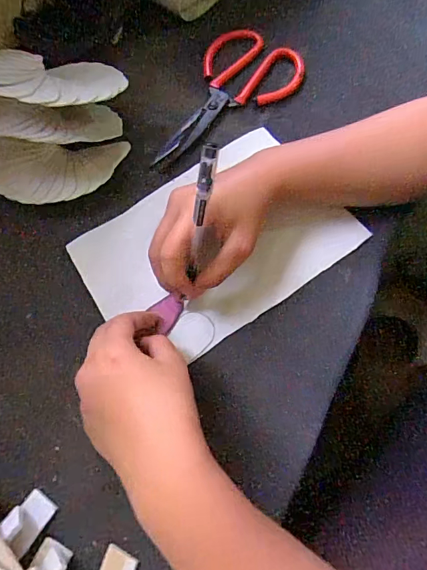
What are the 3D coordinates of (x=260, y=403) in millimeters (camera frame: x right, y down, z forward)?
(38, 93, 333)

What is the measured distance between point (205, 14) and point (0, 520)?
20.90 inches

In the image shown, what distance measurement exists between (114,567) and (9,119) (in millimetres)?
335

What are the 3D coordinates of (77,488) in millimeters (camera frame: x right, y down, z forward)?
(-98, 145, 313)

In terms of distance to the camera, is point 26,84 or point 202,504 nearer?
point 202,504

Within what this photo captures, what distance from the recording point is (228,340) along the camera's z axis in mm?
342

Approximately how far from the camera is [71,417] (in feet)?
1.098

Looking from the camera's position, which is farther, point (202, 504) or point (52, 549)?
point (52, 549)

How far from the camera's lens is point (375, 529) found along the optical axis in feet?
0.973

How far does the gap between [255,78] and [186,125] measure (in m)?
0.097

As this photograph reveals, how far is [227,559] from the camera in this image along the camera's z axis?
24.2 centimetres

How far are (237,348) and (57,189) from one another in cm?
21.2

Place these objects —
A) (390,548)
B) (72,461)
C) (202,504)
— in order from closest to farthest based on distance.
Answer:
(202,504) < (390,548) < (72,461)

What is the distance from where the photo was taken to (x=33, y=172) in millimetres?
372

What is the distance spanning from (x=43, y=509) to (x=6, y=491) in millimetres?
30

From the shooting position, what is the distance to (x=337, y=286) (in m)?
0.346

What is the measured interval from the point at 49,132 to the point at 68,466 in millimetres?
258

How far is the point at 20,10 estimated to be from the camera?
1.318 ft

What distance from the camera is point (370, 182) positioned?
1.171 feet

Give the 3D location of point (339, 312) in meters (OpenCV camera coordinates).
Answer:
(0.106, 0.022, 0.343)

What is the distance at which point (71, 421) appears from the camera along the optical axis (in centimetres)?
33.4

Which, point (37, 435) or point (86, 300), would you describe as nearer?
point (37, 435)

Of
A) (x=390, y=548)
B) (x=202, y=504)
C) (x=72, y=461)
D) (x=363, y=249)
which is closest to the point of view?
(x=202, y=504)
